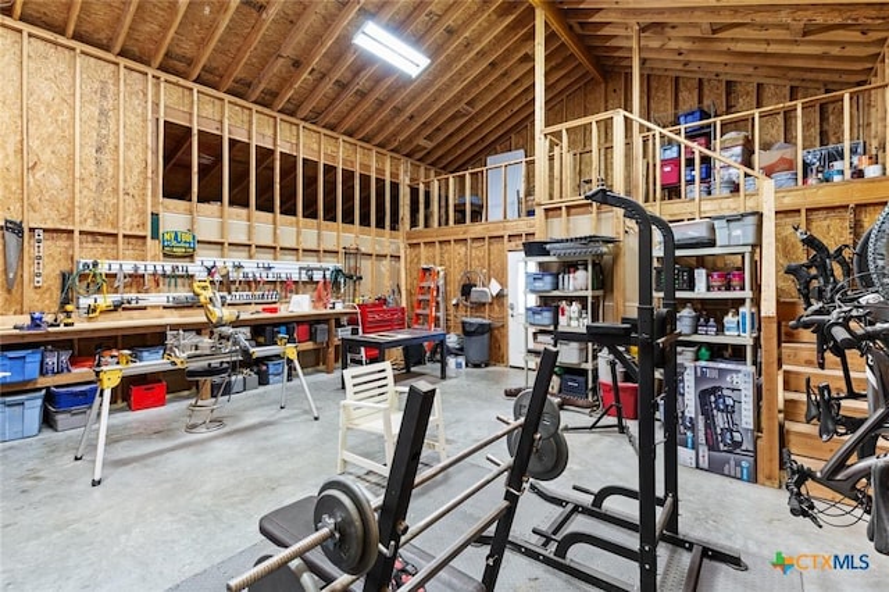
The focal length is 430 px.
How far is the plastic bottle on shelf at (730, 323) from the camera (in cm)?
418.0
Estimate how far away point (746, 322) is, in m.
4.027
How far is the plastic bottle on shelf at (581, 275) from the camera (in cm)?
555.5
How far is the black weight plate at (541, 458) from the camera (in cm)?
213.3
